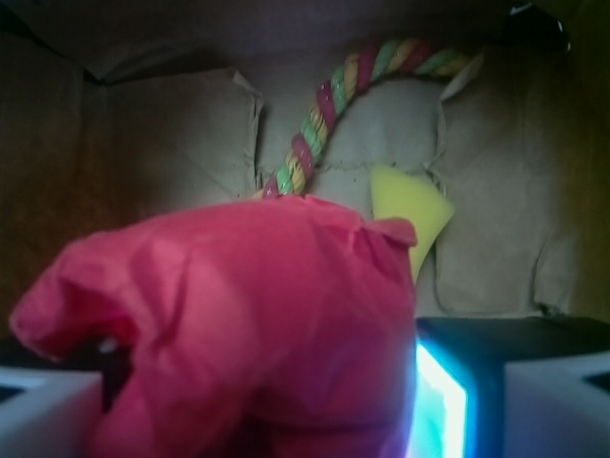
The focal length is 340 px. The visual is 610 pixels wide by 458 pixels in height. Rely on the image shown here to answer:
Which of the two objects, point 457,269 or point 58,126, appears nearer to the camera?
point 58,126

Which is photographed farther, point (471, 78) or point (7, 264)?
point (471, 78)

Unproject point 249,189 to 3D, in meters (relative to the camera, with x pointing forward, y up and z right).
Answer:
(0.198, 0.024, -0.033)

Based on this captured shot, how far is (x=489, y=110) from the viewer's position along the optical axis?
0.20m

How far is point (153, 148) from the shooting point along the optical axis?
0.20 m

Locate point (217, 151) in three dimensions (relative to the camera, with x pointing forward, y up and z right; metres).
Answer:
(0.199, 0.046, -0.052)

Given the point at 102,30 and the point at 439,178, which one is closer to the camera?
the point at 102,30

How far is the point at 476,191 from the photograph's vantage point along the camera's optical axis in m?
0.20

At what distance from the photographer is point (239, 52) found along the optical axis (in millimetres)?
197

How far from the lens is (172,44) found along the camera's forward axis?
186 mm

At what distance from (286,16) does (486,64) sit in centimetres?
11.7

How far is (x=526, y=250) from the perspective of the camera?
196 mm

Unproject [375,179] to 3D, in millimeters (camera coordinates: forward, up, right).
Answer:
(177, 26, 36)

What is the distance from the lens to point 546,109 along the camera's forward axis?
0.19 meters

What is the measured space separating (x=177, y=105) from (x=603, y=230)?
0.24m

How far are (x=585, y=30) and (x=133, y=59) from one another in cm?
22.4

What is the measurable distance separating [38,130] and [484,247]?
246mm

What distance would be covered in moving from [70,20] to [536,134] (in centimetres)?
25.1

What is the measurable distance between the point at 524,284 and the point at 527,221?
37mm

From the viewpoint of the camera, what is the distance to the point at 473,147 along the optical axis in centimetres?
19.8

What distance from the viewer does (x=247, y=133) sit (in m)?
0.20
